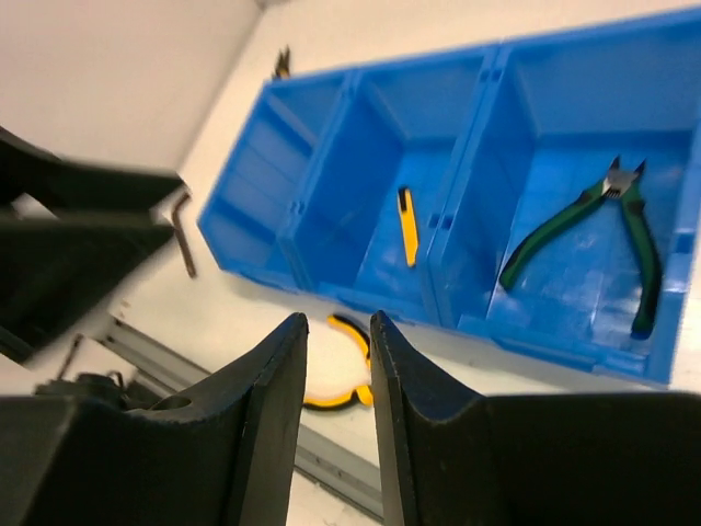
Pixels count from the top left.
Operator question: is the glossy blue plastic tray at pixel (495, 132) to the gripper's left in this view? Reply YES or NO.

NO

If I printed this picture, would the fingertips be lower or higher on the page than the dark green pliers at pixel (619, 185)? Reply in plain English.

The fingertips are lower in the picture.

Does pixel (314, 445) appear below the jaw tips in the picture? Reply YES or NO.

YES.

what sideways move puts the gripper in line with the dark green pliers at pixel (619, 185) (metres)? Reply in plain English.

The TCP must translate sideways to align with the dark green pliers at pixel (619, 185), by 0.226 m right.

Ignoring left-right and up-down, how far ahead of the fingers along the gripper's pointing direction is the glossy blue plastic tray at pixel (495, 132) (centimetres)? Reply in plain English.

The along-axis distance from the fingertips to the glossy blue plastic tray at pixel (495, 132) works out to 22.5 cm.

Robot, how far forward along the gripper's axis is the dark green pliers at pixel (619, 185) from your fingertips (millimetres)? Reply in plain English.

The axial distance from the jaws to the dark green pliers at pixel (619, 185) is 195 mm.

